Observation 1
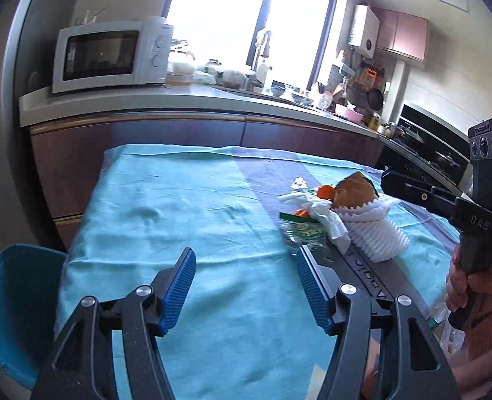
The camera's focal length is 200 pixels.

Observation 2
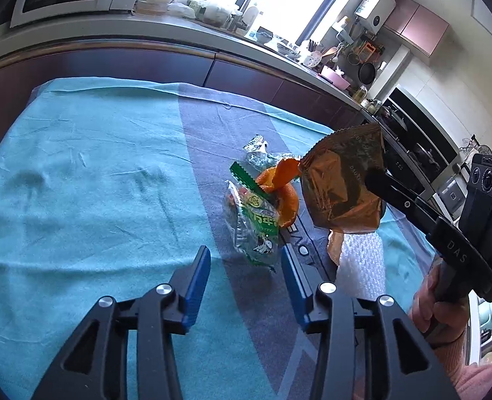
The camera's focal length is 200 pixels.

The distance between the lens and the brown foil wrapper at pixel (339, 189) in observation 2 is 15.7 centimetres.
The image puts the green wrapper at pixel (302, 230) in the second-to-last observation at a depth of 23.3 centimetres.
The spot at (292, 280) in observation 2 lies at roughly 9.0 centimetres from the camera.
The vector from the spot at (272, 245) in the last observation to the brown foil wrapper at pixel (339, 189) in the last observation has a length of 7.4 centimetres.
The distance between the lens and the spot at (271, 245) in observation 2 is 13.6 centimetres.
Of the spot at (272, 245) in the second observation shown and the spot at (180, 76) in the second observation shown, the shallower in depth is the spot at (272, 245) in the second observation shown.
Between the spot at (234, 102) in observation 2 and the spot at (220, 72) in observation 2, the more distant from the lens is the spot at (220, 72) in observation 2.
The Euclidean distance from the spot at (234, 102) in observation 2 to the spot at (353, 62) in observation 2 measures 196.9 centimetres.
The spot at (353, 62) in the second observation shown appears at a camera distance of 146.5 centimetres.
